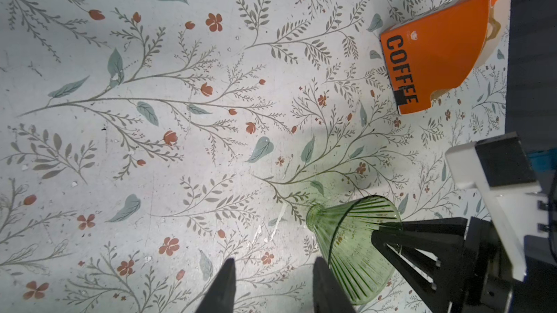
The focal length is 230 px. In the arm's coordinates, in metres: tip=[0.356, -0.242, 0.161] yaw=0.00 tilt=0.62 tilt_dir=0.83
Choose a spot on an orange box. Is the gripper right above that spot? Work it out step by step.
Orange box: pixel (435, 46)
Spot straight below the gripper: (205, 192)
Offset right in the picture ≈ 0.247 m
Offset up in the picture ≈ 0.147 m
Picture right, in the arm's axes = (cos(yaw), sin(yaw)) = (cos(0.00), sin(0.00)) = (1.000, 0.000)
Picture up, in the arm's axes = (-sin(yaw), cos(yaw)) = (0.000, 1.000)
Move = offset right · picture right + offset up · picture up = 0.247 · (1.000, 0.000) + 0.147 · (0.000, 1.000) = (0.247, 0.147) m
Target = tip + move = (0.356, -0.242) + (0.247, 0.147) = (0.603, -0.095) m
Distance to move = √(0.247² + 0.147²) = 0.287 m
Lined up (within 0.02 m)? 0.287 ≥ 0.02, so no
